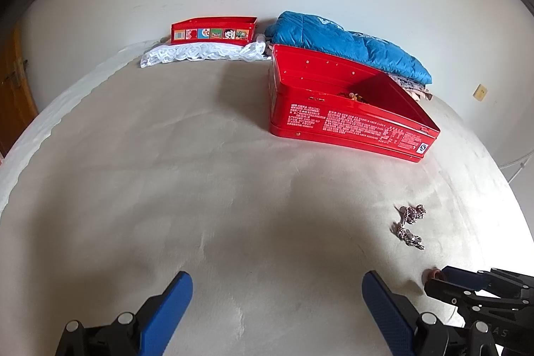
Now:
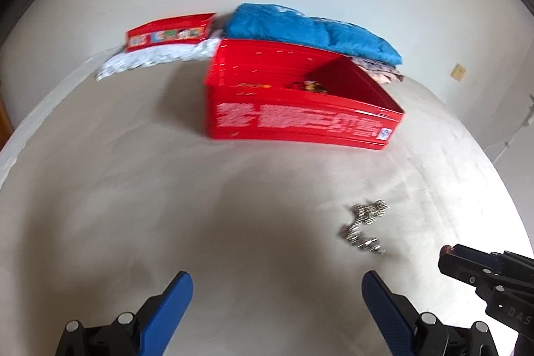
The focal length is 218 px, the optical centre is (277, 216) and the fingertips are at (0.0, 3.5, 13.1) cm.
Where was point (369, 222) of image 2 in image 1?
[412, 222]
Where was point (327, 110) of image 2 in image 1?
[379, 122]
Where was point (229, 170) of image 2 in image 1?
[296, 166]
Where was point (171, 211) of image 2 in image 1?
[245, 197]
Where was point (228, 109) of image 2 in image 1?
[298, 110]
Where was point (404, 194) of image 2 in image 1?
[437, 201]
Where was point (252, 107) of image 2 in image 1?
[318, 112]
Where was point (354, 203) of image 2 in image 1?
[400, 205]
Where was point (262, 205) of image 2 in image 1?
[328, 199]
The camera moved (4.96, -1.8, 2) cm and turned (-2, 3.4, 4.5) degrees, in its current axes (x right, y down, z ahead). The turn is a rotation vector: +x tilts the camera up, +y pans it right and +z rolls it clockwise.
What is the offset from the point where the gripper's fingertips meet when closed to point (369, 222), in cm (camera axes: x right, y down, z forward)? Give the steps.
Same point in image 1: (412, 222)
Lens distortion: too large to triangulate
Estimated depth ≈ 20.4 cm
Right of the camera ≈ 9.1 cm
Down from the camera ≈ 0.6 cm
Offset = (right, down, depth) - fingertips = (9.1, 0.6, 20.4) - (0.0, 3.5, 13.1) = (9.1, -2.9, 7.3) cm
Is that point where the fingertips would close? no
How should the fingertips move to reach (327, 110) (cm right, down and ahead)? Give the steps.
Same point in image 1: (379, 122)
Lens distortion: too large to triangulate
Estimated depth ≈ 21.5 cm
Right of the camera ≈ 5.4 cm
Down from the camera ≈ -11.6 cm
Offset = (right, down, depth) - fingertips = (5.4, -11.6, 21.5) - (0.0, 3.5, 13.1) = (5.4, -15.1, 8.4) cm
Is that point where the fingertips would close? no
